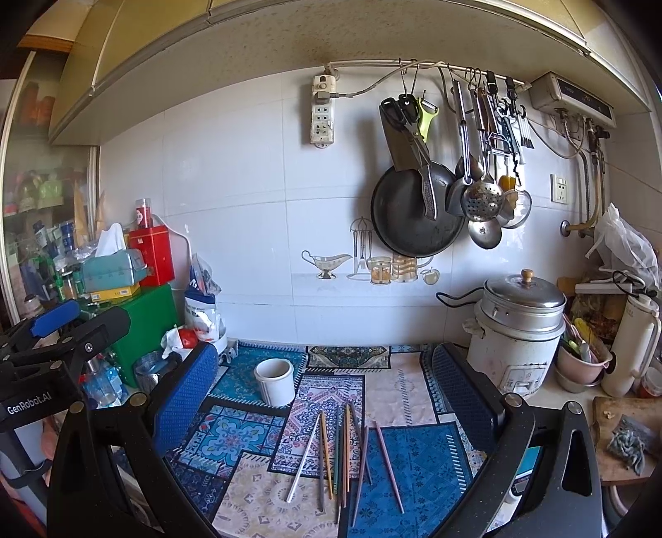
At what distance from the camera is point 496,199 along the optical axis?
48.3 centimetres

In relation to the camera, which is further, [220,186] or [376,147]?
[220,186]

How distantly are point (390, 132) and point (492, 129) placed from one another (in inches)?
9.89

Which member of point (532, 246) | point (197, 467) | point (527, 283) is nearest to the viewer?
point (197, 467)

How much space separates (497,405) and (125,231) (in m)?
1.047

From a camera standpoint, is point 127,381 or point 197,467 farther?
point 127,381

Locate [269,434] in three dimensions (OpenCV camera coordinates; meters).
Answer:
(-0.116, 0.346, 0.463)

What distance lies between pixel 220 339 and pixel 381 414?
0.484m

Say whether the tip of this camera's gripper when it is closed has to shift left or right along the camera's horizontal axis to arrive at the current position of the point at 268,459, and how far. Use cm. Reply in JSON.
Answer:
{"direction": "left", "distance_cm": 10.9}

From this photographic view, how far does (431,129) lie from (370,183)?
222mm

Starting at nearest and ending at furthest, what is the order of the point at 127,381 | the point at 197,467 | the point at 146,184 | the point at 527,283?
the point at 197,467 → the point at 527,283 → the point at 127,381 → the point at 146,184

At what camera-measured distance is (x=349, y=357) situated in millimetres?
737

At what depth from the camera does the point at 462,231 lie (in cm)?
60.1

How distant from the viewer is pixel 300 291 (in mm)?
716

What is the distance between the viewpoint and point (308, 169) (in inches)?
24.50

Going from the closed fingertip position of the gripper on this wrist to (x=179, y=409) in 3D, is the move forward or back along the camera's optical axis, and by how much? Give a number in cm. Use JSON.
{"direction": "back", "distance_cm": 5.8}

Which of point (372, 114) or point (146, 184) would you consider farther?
point (146, 184)

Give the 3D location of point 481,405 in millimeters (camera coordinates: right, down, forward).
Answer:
(54, 45, 66)

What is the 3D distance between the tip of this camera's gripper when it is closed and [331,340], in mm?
635

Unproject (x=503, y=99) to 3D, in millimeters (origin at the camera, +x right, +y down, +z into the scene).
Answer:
(442, -428, 398)

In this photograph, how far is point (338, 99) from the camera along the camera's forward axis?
0.556 meters

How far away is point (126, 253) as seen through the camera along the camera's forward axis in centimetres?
57.0

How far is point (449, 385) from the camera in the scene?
0.300ft

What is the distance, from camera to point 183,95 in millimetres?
562

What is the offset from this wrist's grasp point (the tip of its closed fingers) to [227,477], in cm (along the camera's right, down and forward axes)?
(-18.1, 34.6, 20.9)

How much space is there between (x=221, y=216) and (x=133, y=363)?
19.95 inches

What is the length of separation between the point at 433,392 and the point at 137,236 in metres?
0.979
